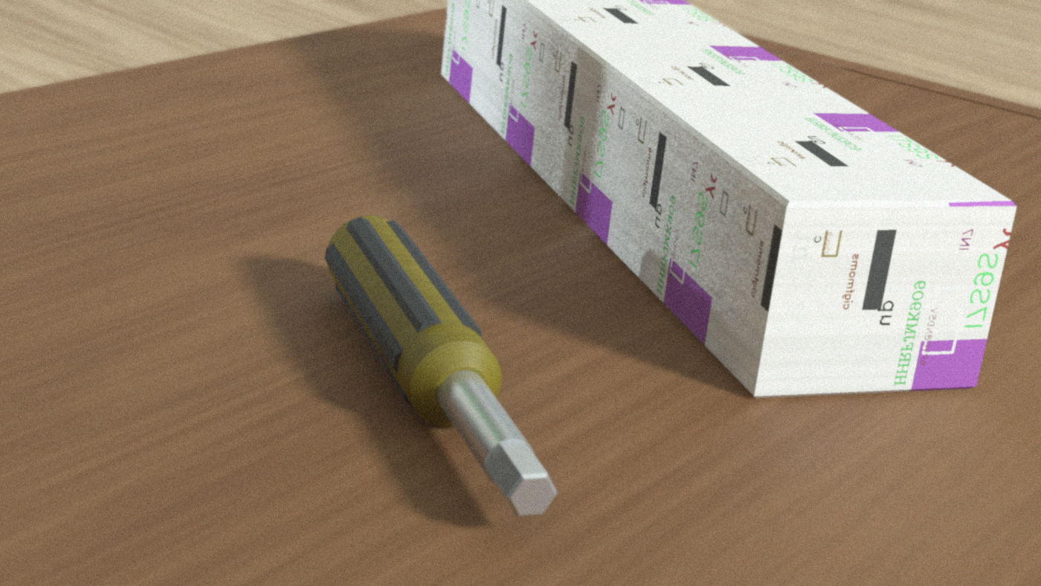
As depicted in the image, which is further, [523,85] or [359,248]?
[523,85]

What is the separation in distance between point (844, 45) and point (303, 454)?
1372mm

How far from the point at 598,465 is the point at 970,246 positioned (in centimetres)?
8.0

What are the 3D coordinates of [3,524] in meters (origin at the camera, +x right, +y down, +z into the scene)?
(-0.069, 0.031, 0.233)

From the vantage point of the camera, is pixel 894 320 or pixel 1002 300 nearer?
pixel 894 320

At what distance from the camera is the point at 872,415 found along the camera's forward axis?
0.969 feet

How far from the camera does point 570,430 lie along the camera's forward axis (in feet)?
0.910

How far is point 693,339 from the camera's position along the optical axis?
31.8 cm

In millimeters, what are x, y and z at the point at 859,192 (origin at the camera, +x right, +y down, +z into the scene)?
(57, -17, 292)

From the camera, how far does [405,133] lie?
1.372ft

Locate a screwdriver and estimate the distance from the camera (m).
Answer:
(433, 352), 0.266 m

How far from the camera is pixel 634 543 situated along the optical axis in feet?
0.807

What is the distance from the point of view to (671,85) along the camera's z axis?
1.131 ft

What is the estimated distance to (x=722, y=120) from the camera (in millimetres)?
325

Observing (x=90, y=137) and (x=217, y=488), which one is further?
(x=90, y=137)

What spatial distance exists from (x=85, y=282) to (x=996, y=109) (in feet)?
0.957

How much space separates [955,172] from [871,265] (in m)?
0.030

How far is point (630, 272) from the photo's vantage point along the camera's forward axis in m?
0.347
